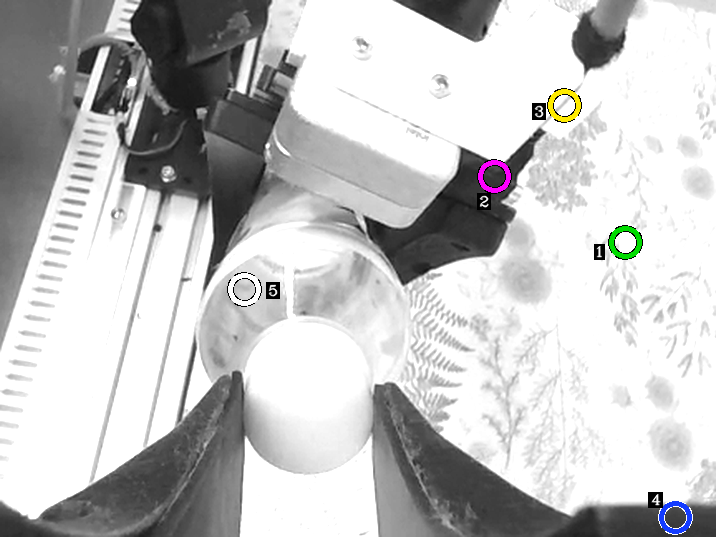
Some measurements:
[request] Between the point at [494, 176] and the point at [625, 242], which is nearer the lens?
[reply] It's the point at [494, 176].
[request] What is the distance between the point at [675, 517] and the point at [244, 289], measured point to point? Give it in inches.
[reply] My estimate is 5.7 inches.
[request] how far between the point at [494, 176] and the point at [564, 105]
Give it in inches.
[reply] They're about 1.0 inches apart.
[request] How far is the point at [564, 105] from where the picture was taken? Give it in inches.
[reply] Estimated at 5.4 inches.
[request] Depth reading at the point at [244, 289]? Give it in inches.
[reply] About 6.8 inches from the camera.
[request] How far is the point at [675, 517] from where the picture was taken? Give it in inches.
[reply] It's roughly 1.4 inches from the lens.
